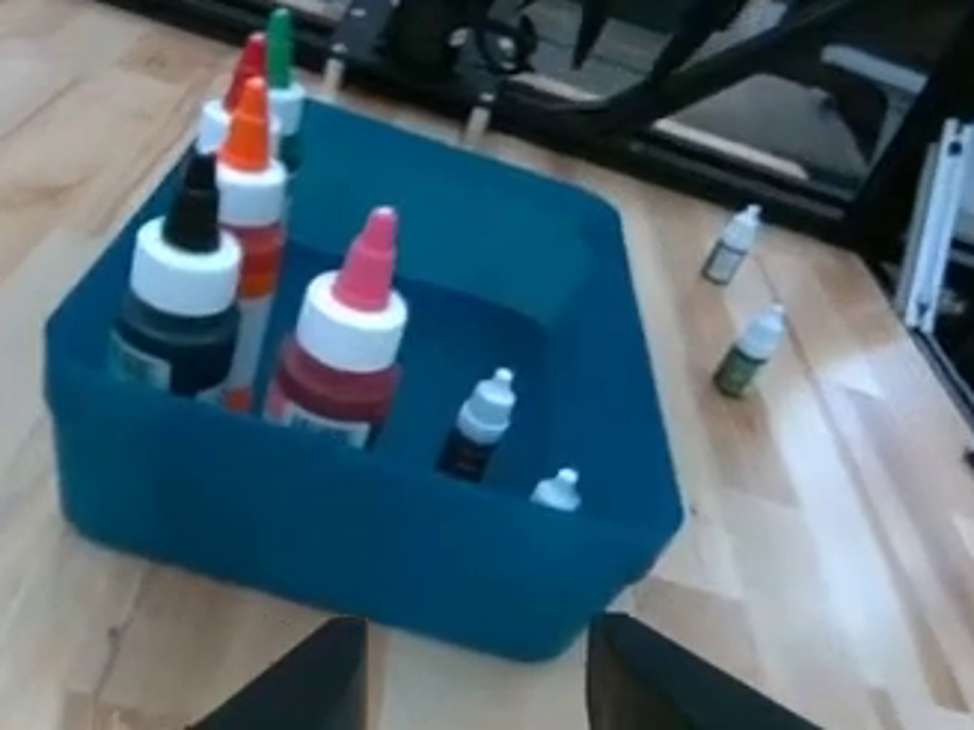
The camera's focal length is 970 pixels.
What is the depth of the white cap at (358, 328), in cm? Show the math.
Actual size ≈ 2.7 cm
Opposite edges: (300, 311), (400, 340)
Apparent size = √((400 - 300)² + (340 - 311)²) = 104 px
Distance = focal length · actual size / apparent size = 970 · 2.7 / 104 = 25.2 cm
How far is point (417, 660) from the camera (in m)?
0.301
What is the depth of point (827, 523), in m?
0.432
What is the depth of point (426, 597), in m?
0.297
